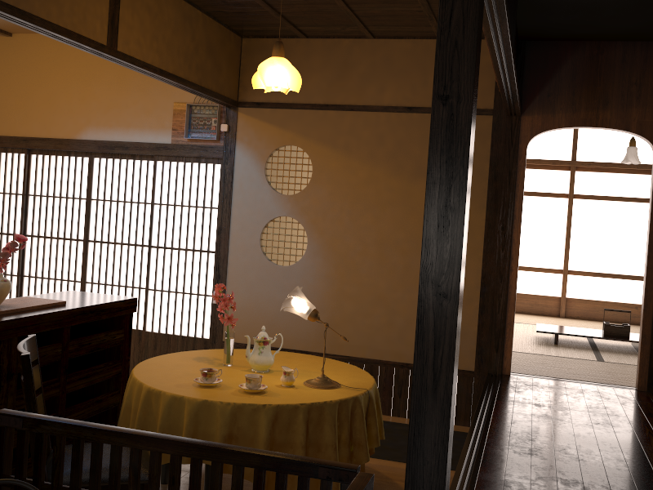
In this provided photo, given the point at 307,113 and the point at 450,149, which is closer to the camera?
the point at 450,149

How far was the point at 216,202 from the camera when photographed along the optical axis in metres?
8.14

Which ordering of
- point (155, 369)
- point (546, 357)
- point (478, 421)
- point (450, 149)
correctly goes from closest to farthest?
point (450, 149) < point (155, 369) < point (478, 421) < point (546, 357)

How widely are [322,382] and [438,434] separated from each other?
195 centimetres

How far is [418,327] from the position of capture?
1857 millimetres

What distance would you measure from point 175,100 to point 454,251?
4962 mm

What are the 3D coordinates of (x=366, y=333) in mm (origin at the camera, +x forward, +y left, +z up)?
(5900, -330, -720)

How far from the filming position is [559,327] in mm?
7669

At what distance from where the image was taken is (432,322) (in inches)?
72.7

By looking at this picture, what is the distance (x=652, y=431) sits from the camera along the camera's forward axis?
13.9 feet

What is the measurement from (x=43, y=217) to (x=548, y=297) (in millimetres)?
6566

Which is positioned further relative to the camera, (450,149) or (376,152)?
(376,152)

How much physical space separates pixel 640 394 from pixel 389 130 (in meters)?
2.74

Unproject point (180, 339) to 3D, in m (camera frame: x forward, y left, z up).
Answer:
(6.38, 1.27, -0.82)

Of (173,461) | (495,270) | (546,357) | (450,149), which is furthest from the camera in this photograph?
(546,357)

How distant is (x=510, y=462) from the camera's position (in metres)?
3.53

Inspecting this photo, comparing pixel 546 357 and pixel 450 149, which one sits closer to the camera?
pixel 450 149

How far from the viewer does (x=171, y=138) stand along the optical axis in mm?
6346

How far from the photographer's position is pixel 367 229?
5880 millimetres

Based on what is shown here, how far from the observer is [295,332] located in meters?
6.07

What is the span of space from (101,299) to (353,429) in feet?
6.00

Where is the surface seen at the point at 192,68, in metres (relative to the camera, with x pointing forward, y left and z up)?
(5.35, 0.99, 1.31)

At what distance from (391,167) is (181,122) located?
75.1 inches
